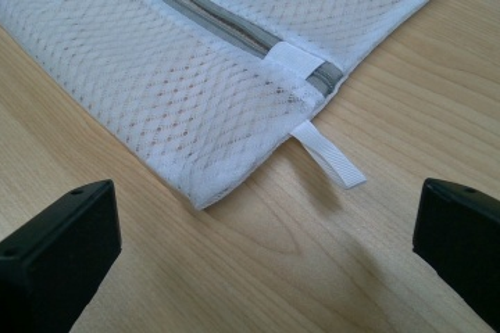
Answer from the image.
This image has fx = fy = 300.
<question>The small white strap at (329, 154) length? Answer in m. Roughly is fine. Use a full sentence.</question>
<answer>The longest visible dimension of the small white strap at (329, 154) is 0.03 m.</answer>
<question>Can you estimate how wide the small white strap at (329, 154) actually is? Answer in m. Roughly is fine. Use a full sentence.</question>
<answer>A gripper closing on the small white strap at (329, 154) needs an opening of about 0.01 m.</answer>
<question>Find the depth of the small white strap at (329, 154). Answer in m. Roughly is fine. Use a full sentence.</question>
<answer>Along the camera's viewing axis, the small white strap at (329, 154) is 0.12 m out.</answer>
